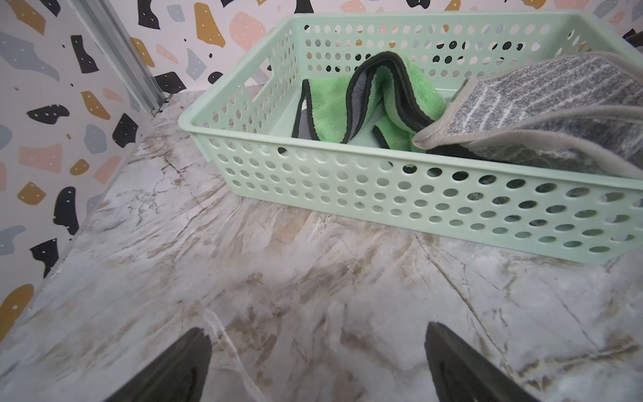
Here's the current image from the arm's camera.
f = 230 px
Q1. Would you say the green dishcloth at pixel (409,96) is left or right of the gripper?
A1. right

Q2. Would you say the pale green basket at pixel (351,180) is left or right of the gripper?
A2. right

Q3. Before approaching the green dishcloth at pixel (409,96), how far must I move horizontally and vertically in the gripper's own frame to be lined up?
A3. 83 mm to the right, then 80 mm up

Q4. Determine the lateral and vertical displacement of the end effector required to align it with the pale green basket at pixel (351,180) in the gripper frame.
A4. 25 mm to the right, then 30 mm up

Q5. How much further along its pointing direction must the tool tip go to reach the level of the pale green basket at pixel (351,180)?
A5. 94 mm

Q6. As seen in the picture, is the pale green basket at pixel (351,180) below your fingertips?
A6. no

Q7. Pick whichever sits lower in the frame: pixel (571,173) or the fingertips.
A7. the fingertips

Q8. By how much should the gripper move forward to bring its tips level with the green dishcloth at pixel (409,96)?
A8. 161 mm

